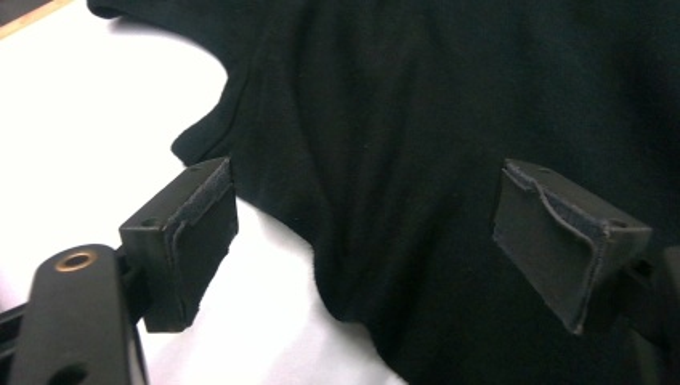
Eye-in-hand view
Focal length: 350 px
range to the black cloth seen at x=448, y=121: 16.4 cm
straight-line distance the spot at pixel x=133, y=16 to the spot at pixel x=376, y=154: 23.6 cm
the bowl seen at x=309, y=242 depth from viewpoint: can't see any bowl
